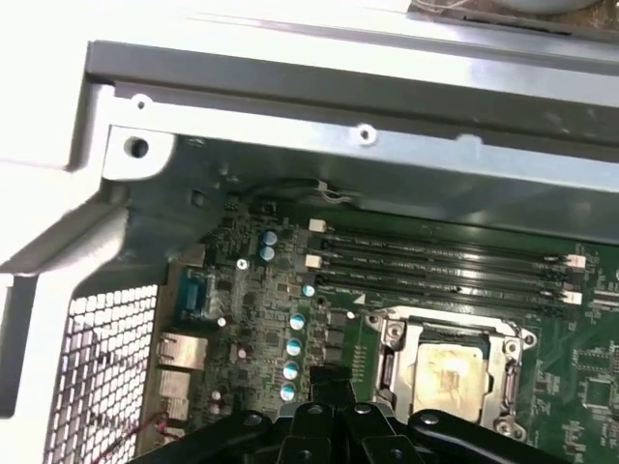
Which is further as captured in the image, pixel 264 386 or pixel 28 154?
pixel 264 386

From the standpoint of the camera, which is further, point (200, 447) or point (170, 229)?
point (170, 229)

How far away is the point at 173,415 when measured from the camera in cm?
21.2

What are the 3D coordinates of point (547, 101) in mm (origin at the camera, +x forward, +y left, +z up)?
(82, -52, 29)

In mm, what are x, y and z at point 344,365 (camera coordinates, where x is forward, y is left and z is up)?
(227, -22, -77)

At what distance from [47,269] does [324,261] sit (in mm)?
149

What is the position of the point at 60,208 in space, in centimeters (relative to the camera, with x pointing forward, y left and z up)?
(8.6, 5.6, 0.6)

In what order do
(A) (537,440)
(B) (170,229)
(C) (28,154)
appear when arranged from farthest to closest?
(A) (537,440), (B) (170,229), (C) (28,154)

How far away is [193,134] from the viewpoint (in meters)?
0.09

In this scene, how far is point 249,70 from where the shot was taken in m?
0.08

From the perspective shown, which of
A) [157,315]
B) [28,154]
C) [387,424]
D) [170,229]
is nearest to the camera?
[28,154]

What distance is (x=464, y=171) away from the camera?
0.08 meters

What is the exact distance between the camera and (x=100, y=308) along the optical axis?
0.14 m

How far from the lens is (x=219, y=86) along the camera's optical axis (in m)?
0.08

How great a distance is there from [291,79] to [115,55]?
0.04 m

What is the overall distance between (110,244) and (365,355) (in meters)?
0.17

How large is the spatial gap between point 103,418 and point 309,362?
0.361 ft

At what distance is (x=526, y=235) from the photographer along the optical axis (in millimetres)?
222

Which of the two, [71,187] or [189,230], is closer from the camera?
[71,187]

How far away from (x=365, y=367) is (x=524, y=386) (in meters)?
0.10

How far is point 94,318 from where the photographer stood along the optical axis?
140 mm

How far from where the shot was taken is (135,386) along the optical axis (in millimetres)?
184

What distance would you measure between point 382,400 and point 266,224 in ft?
0.41
